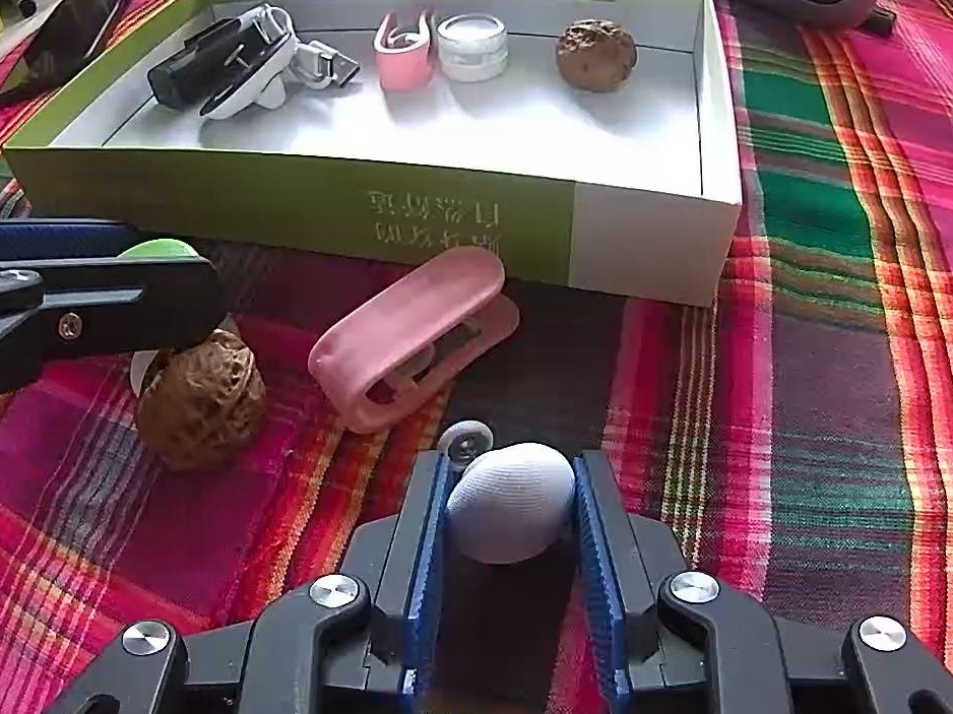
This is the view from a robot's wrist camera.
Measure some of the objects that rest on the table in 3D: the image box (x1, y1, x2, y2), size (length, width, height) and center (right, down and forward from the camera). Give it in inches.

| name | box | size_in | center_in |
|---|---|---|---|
| pink plastic clip | [308, 247, 519, 434] | [1.8, 0.7, 0.9] | [-0.5, -0.1, 5.5] |

